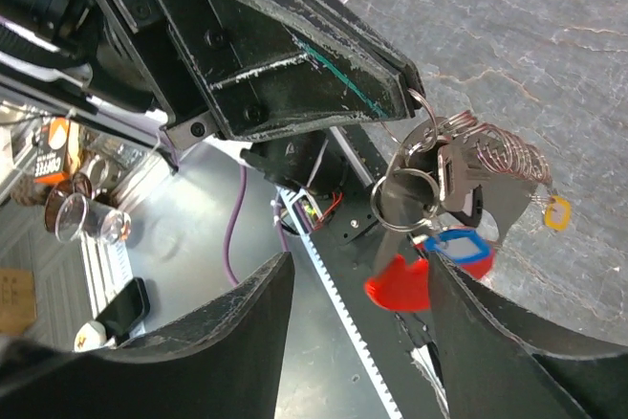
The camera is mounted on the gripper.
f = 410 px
### If the arm was aimed at the small yellow tag at (556, 213) but stopped at the dark-headed key at (457, 187), on which side of its target did it miss, left or right?
Left.

### Moving the dark-headed key at (457, 187) away from the photo's centre by pulling: which side is the puller on, right or left?
Right.

### If I tell someone to run a cable straight from the camera to one object, which needs more cable, the small yellow tag at (556, 213) or the dark-headed key at (457, 187)?
The small yellow tag.

### If the camera moved only as far as the dark-headed key at (457, 187) is away, would it still fall short of the small yellow tag at (556, 213)?
Yes.

### Does dragging the small yellow tag at (556, 213) leftward take it away from the middle of the image?
No.

